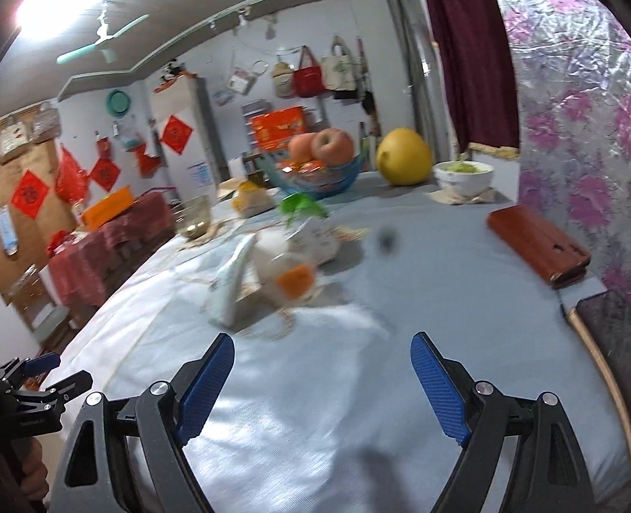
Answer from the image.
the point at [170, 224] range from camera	1813 mm
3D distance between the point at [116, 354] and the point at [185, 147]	2496 mm
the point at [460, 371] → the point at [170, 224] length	2145 mm
